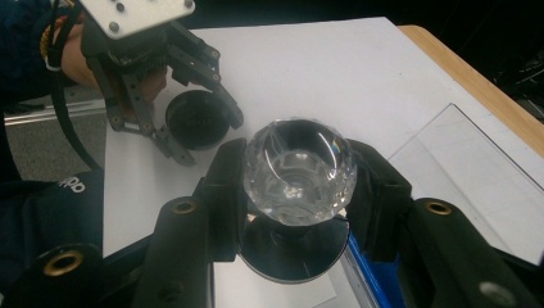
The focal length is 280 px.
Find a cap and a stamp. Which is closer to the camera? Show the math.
Cap: at (198, 120), depth ~ 24.0 cm
Stamp: at (300, 168), depth ~ 8.8 cm
Compare the depths: 8.8 < 24.0
Closer: stamp
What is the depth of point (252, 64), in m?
0.40
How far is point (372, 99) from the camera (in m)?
0.38
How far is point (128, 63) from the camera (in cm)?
21.4
